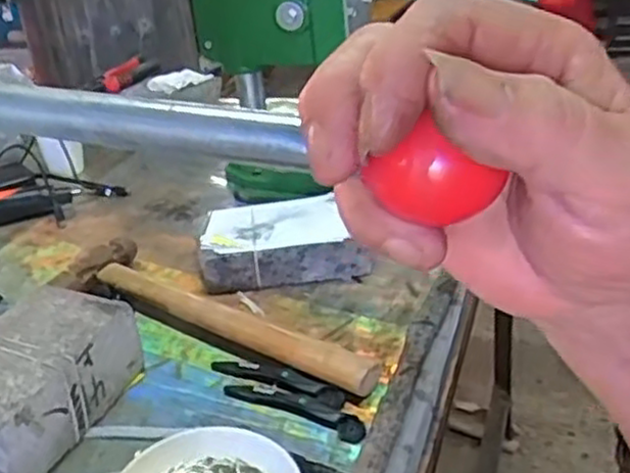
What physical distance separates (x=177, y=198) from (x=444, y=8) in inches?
27.51

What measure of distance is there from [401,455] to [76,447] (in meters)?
0.228

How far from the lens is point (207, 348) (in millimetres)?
609

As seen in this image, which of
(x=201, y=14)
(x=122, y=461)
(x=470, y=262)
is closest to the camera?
(x=470, y=262)

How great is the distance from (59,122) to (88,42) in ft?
5.872

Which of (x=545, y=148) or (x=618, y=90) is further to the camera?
(x=618, y=90)

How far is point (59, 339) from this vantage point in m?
0.537

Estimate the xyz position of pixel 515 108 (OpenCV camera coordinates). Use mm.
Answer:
(42, -27, 165)

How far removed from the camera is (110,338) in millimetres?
554

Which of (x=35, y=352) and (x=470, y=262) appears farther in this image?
(x=35, y=352)

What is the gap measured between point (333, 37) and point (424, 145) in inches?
23.73

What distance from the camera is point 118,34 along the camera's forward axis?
6.062 ft

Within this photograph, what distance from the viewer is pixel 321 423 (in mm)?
526

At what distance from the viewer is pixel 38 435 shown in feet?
1.603

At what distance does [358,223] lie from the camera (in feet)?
0.677

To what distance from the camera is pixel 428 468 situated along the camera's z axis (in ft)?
1.675

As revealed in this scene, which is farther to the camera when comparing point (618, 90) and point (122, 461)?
point (122, 461)

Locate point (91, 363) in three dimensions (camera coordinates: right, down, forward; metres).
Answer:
(-0.160, 0.091, 0.533)

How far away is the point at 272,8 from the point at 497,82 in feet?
2.028

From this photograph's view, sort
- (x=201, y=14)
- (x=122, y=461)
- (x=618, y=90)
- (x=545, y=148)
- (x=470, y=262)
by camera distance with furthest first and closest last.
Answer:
(x=201, y=14) > (x=122, y=461) > (x=470, y=262) > (x=618, y=90) > (x=545, y=148)

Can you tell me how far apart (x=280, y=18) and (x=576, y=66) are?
1.954 feet

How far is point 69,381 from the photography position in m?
0.515

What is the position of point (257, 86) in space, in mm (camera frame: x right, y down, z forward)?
(-65, -171, 850)
